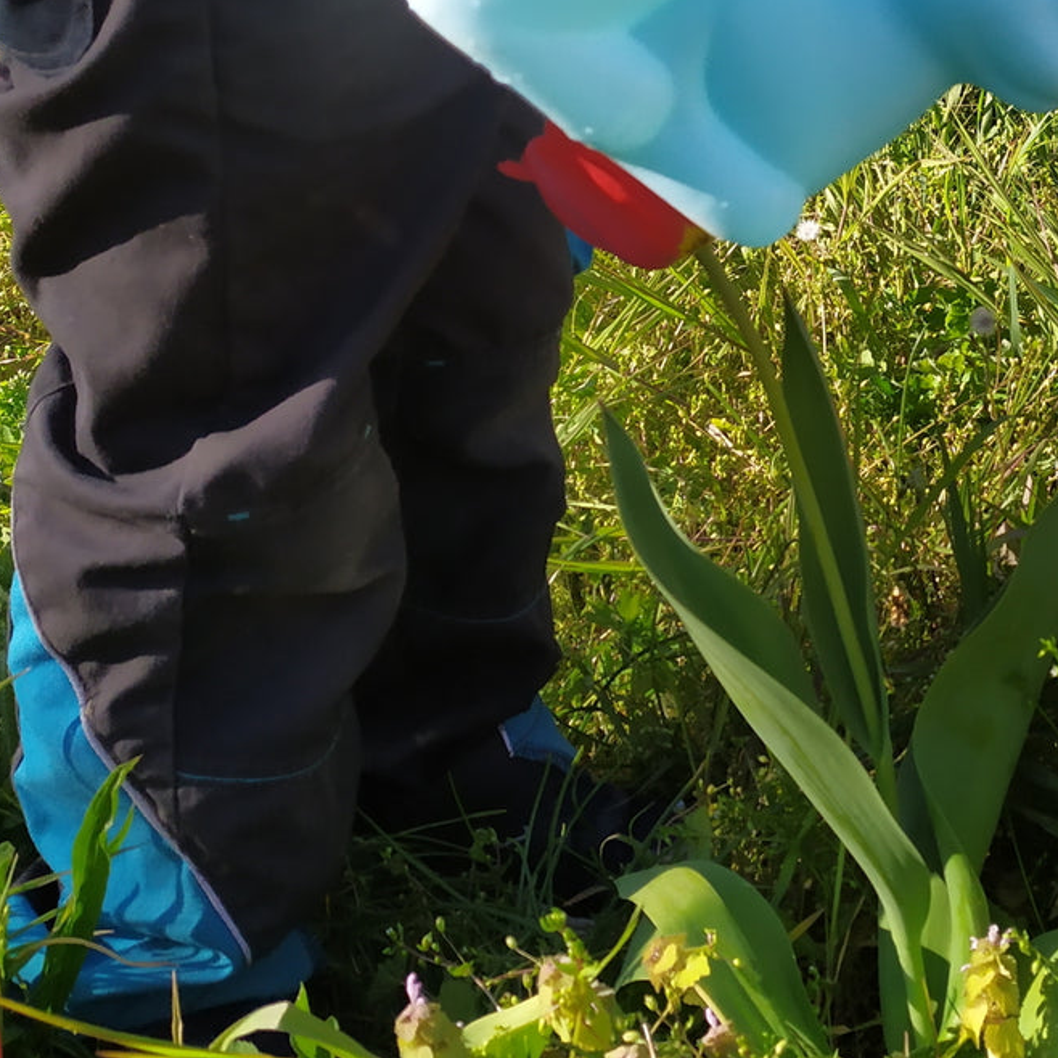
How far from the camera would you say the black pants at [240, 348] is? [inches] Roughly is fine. 39 inches
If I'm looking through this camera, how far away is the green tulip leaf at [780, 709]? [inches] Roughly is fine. 36 inches
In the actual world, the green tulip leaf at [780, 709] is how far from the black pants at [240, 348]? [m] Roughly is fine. 0.22 metres
